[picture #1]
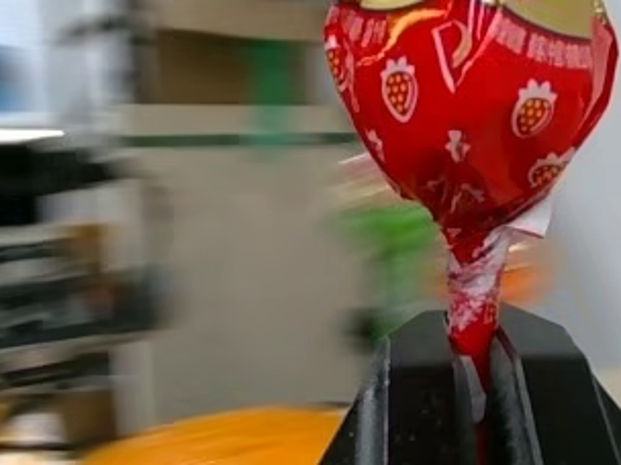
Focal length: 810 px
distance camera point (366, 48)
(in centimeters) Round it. I'd estimate 9 cm.
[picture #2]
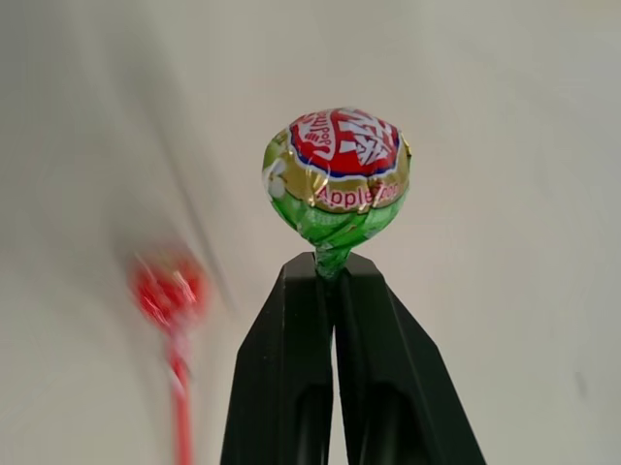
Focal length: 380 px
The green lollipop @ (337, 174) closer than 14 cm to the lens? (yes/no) Yes
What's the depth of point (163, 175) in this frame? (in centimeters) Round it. 15 cm.
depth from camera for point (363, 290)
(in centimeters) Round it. Somewhere near 8 cm.
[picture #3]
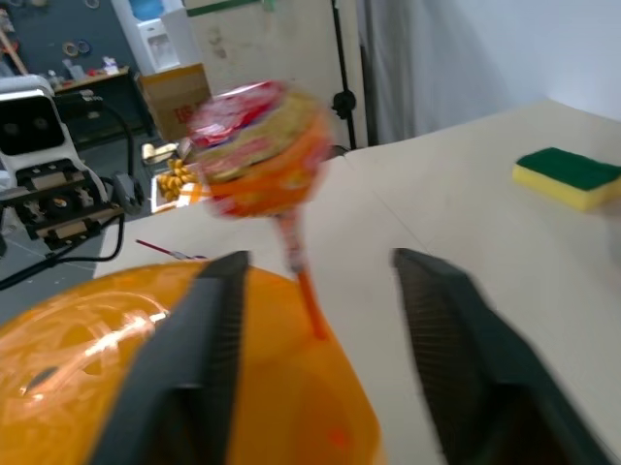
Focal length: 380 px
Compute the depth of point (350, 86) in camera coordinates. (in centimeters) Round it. That's 102 cm.
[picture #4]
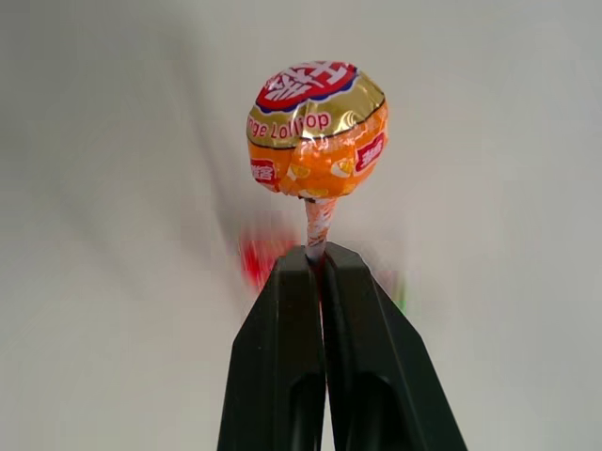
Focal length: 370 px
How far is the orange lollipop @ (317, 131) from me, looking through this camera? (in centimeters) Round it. Its depth is about 7 cm.
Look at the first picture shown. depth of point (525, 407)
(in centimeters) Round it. It's 7 cm away.
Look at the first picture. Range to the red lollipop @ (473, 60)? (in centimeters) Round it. It's roughly 8 cm from the lens.
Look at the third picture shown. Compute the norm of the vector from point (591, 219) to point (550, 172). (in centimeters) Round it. ~7 cm
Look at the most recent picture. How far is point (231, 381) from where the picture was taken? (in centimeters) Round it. It's roughly 6 cm from the lens.
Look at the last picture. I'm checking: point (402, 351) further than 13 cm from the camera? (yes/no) No
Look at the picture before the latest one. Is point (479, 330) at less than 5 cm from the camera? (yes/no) No
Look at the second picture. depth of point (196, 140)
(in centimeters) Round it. Point (196, 140) sits about 15 cm away.
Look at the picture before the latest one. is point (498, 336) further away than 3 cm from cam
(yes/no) Yes
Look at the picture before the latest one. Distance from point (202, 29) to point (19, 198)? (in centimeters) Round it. ~83 cm
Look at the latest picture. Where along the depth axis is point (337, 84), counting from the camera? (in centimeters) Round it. Point (337, 84) sits about 8 cm away.
